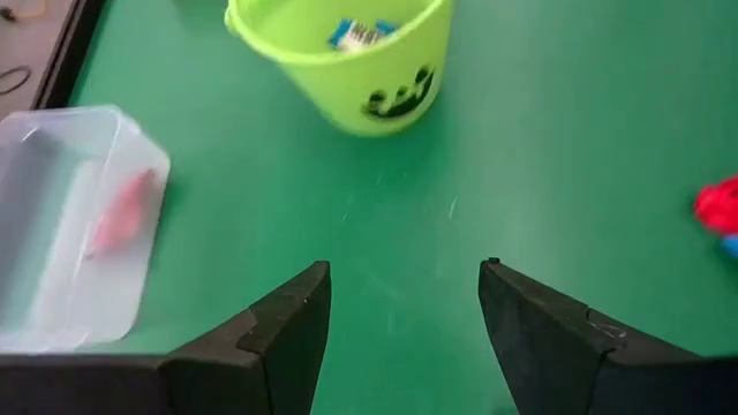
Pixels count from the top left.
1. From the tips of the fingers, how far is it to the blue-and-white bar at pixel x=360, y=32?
Roughly 24.8 centimetres
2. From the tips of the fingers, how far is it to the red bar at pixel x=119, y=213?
Roughly 27.4 centimetres
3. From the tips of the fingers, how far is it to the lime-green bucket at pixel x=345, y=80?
Roughly 15.1 centimetres
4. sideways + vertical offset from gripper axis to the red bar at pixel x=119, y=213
20.7 centimetres to the left, 4.5 centimetres down
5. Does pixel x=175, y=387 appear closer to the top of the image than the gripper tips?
No
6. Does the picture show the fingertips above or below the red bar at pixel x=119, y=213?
Below
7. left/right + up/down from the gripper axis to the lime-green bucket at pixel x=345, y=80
2.7 centimetres to the left, 5.3 centimetres up
